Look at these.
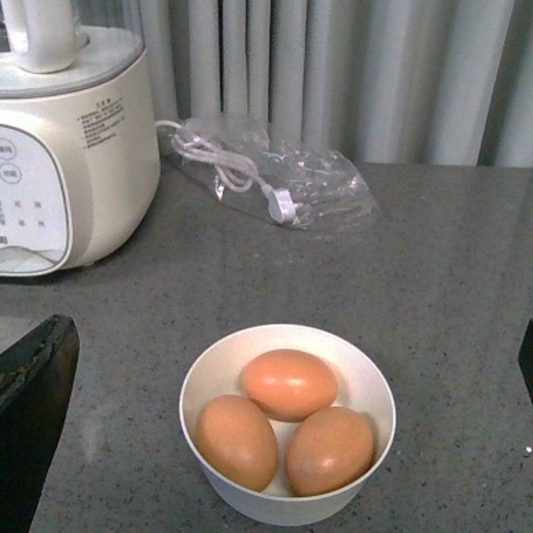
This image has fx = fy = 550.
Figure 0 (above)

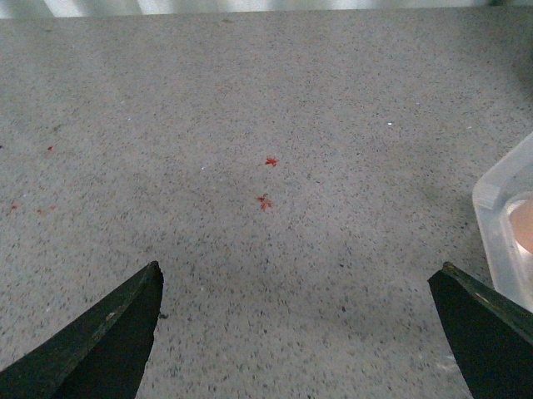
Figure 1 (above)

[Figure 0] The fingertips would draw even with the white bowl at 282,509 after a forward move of 0.082 m.
